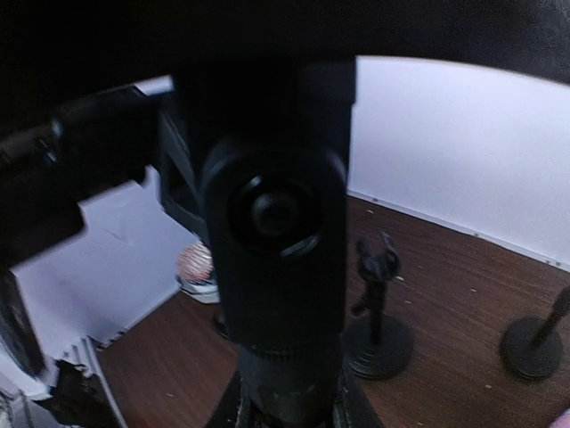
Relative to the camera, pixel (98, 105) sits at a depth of 11.3 cm.
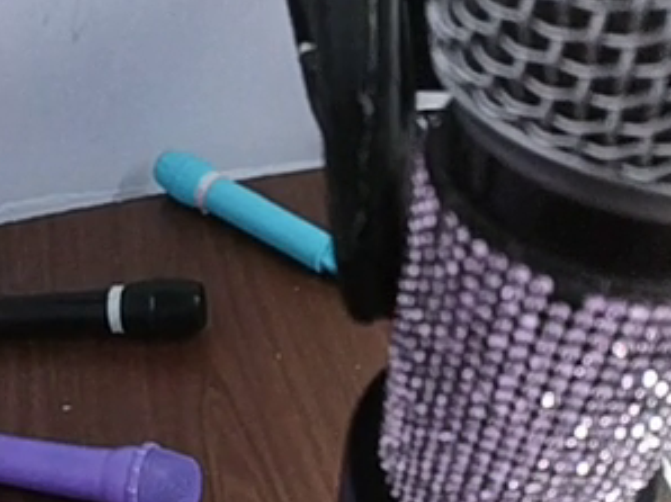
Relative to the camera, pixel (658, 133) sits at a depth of 6.4 cm.
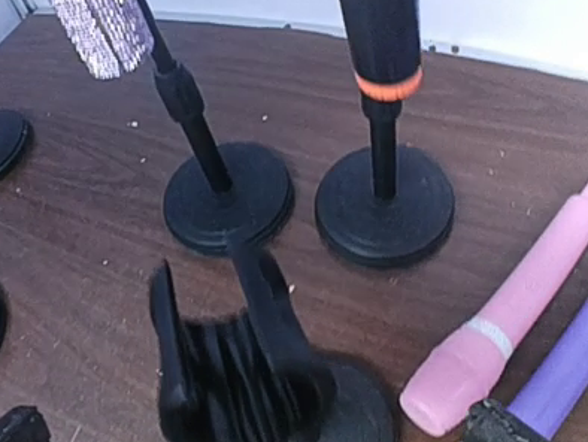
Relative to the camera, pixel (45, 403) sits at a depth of 34.0 cm.
